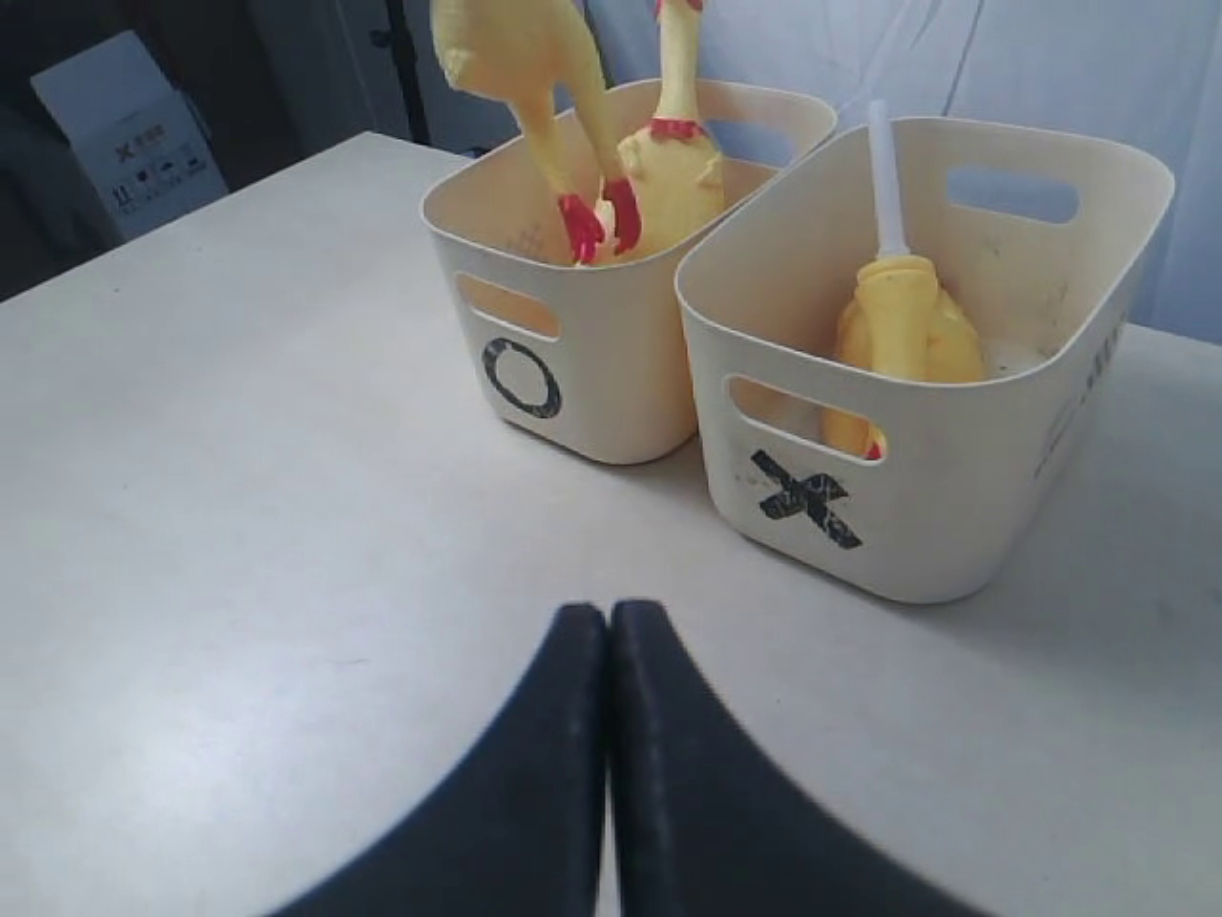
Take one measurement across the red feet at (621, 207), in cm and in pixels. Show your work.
Actual span ~ 4.0 cm
Edges: (616, 179), (630, 246)
Apparent span = sqrt((630 - 616)**2 + (246 - 179)**2) = 68 px
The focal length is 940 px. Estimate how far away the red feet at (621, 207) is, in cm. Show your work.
Distance = focal length * actual span / apparent span = 940 * 4.0 / 68 = 55.3 cm
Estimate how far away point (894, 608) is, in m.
0.45
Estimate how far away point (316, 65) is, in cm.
186.8
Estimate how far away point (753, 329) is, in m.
0.52
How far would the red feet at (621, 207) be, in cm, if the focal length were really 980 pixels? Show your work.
Distance = focal length * actual span / apparent span = 980 * 4.0 / 68 = 57.6 cm
